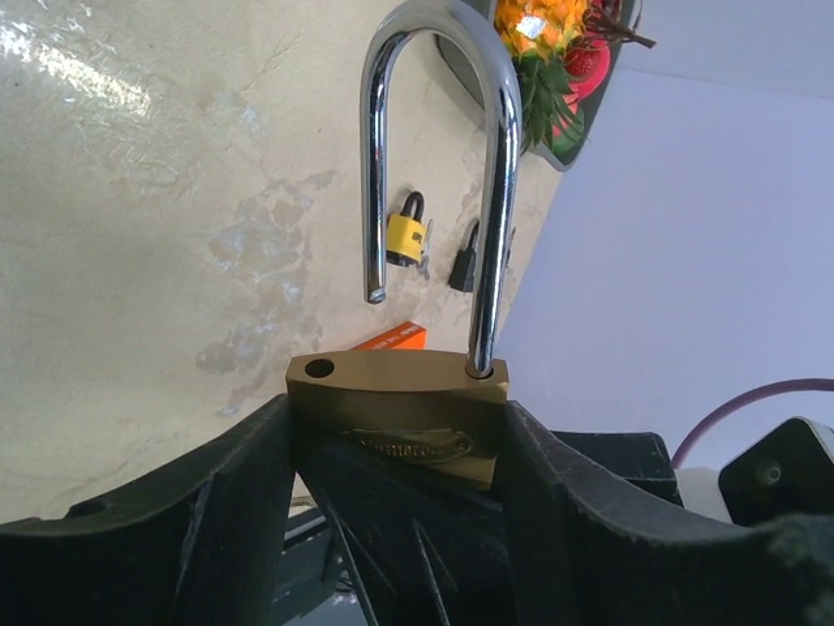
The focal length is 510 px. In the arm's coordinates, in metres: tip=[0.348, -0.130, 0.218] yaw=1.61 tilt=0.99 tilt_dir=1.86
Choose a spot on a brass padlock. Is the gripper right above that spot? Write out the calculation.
Brass padlock: pixel (426, 407)
Where the gripper would land: (397, 401)
Offset right in the image ≈ -0.008 m, ignoring height (the point only appears right of the landing spot because of the viewpoint)
Offset up in the image ≈ 0.012 m
Image right, in the arm's axes = (cos(yaw), sin(yaw)) = (cos(1.61), sin(1.61)) = (-0.039, 0.999)
Image up, in the arm's axes = (-sin(yaw), cos(yaw)) = (-0.999, -0.039)
Move = offset right × image right + offset up × image up = -0.008 × (-0.039, 0.999) + 0.012 × (-0.999, -0.039) = (-0.012, -0.008) m
Goal = tip + move = (0.348, -0.130) + (-0.012, -0.008) = (0.336, -0.138) m
Length of the move = √((-0.012)² + (-0.008)²) = 0.014 m
Lined up (within 0.02 m)? 0.014 < 0.02, so yes
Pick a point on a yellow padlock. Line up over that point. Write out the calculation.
Yellow padlock: pixel (407, 234)
Where the gripper would land: (397, 401)
Offset right in the image ≈ 0.252 m
Offset up in the image ≈ -0.104 m, ignoring height (the point only appears above the landing spot because of the viewpoint)
Image right, in the arm's axes = (cos(yaw), sin(yaw)) = (cos(1.61), sin(1.61)) = (-0.039, 0.999)
Image up, in the arm's axes = (-sin(yaw), cos(yaw)) = (-0.999, -0.039)
Move = offset right × image right + offset up × image up = 0.252 × (-0.039, 0.999) + (-0.104) × (-0.999, -0.039) = (0.094, 0.256) m
Goal = tip + move = (0.348, -0.130) + (0.094, 0.256) = (0.442, 0.126) m
Length of the move = √(0.094² + 0.256²) = 0.273 m
Lined up before the move (within 0.02 m)? 0.273 ≥ 0.02, so no
